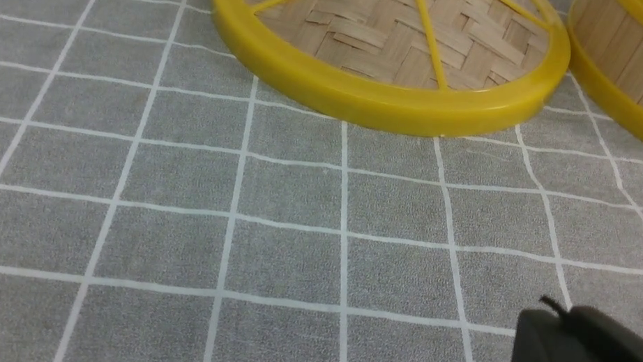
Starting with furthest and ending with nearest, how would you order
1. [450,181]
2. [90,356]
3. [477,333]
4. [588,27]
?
[588,27], [450,181], [477,333], [90,356]

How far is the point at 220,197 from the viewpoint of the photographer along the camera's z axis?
25.6 cm

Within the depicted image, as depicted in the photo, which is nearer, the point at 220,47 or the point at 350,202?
the point at 350,202

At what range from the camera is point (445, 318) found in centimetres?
23.5

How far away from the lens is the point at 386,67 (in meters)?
0.31

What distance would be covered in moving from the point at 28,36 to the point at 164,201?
4.95 inches

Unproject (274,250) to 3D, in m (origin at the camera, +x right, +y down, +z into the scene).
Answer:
(-0.018, 0.027, 0.241)

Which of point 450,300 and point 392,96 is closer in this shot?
point 450,300

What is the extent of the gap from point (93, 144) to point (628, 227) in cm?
24.0

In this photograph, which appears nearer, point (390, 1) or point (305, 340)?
point (305, 340)

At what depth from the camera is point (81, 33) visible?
316mm

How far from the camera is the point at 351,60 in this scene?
31.4 cm

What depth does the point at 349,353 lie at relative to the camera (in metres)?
0.22

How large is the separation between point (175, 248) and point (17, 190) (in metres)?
0.07

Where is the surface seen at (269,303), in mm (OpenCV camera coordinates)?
(-19, 44, 224)

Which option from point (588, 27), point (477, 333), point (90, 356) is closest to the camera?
point (90, 356)

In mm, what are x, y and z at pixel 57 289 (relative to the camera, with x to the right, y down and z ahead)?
(-89, 37, 212)

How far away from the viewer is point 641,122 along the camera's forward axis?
34.3cm

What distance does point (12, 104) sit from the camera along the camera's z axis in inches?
10.66

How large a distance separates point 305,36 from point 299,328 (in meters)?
0.16

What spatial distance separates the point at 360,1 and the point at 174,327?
0.20 metres

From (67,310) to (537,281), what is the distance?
17.8 cm

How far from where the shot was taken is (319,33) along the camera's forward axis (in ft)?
1.06
